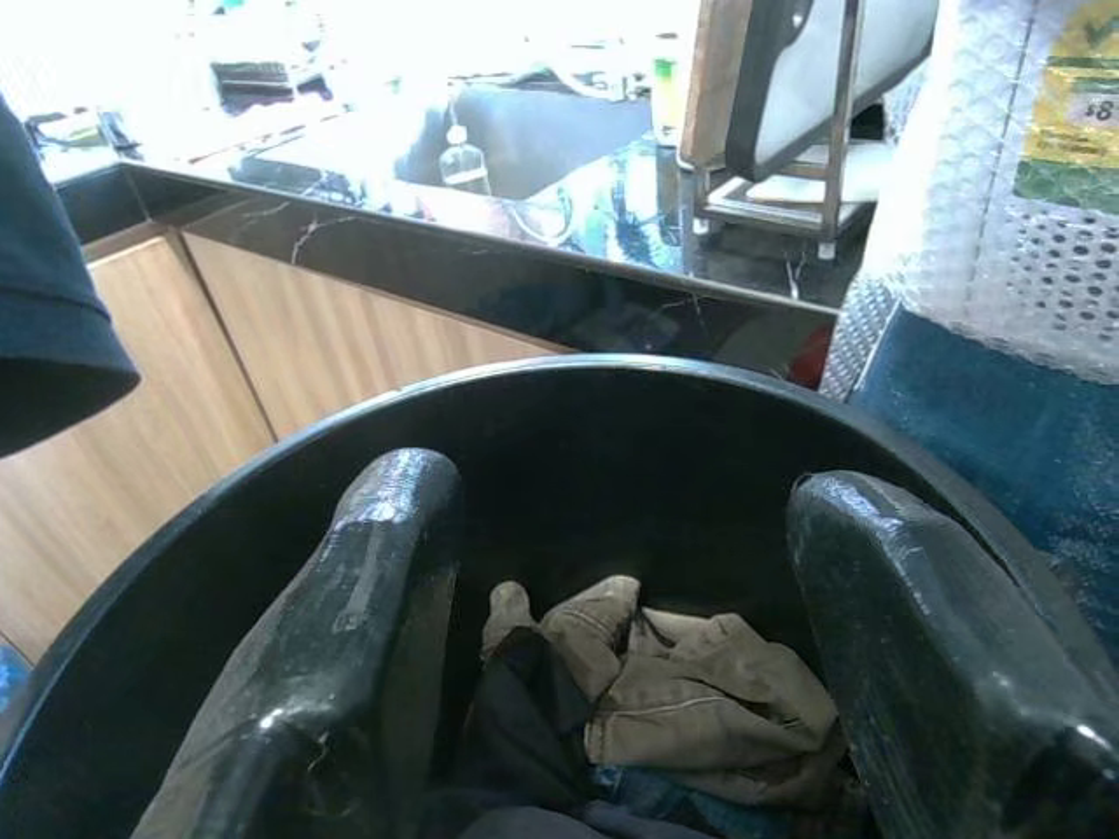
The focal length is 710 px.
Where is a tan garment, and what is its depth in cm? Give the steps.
Location: (717, 707)
Opposite edges: (663, 769), (716, 618)
Size in the image = √((716 − 663)² + (769 − 618)²) = 160 px
True size ≈ 7.8 cm
Depth = focal length × true size ÷ size in the image = 710 × 7.8 ÷ 160 = 34.6 cm
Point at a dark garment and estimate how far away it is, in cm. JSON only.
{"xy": [63, 362], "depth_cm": 26.3}
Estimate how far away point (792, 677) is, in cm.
31.8
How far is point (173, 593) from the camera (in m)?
0.256
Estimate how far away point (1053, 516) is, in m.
0.321
